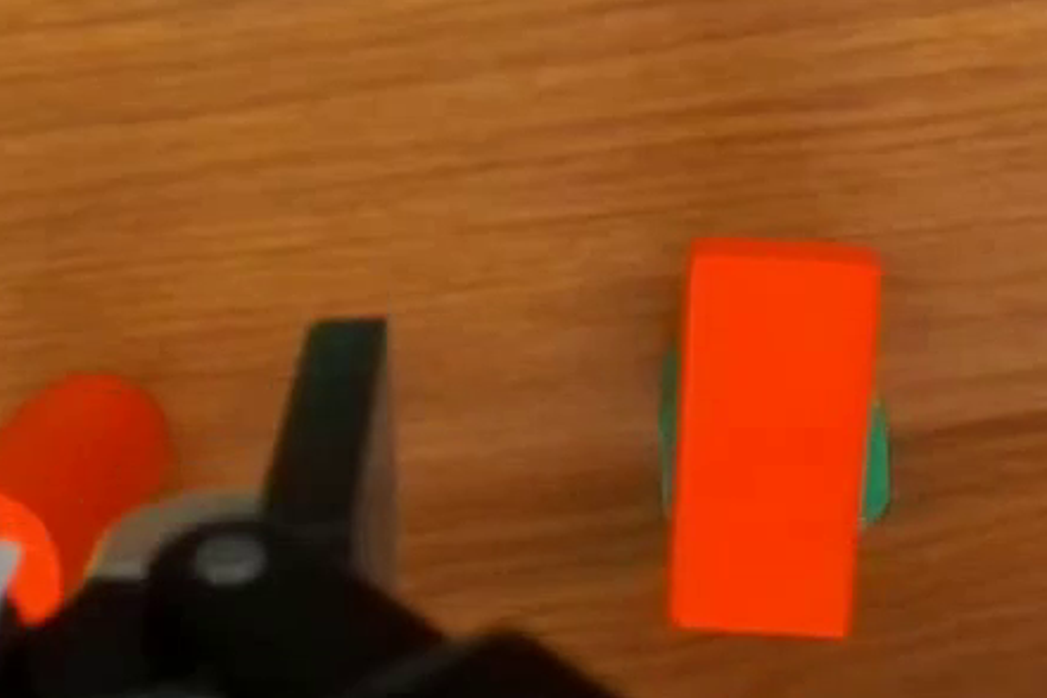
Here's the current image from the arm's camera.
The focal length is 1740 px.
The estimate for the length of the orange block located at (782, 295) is 2.4 in.
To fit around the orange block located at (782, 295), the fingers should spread 1.1 in.
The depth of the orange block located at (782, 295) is 10.3 in.
